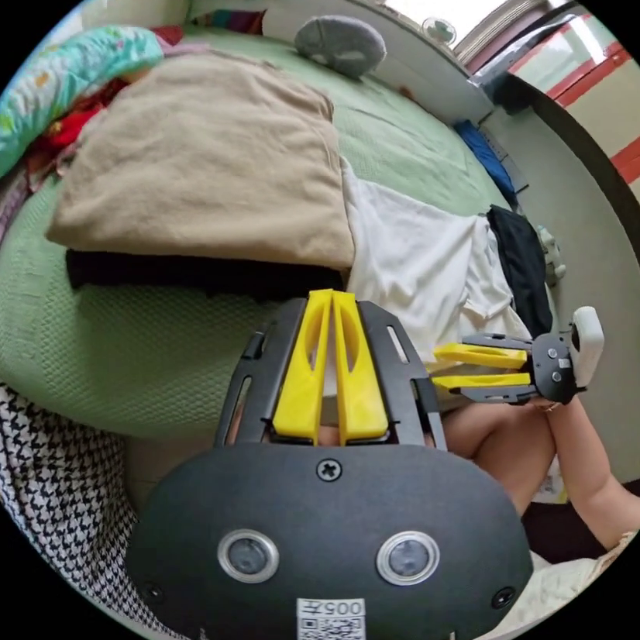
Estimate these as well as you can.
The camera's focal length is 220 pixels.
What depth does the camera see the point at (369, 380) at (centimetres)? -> 7.8 cm
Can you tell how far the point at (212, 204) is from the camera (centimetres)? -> 14.4 cm
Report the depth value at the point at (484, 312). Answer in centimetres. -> 37.7 cm
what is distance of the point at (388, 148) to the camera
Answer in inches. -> 17.1 in
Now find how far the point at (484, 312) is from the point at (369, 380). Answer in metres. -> 0.443 m
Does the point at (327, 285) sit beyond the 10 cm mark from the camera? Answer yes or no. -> Yes
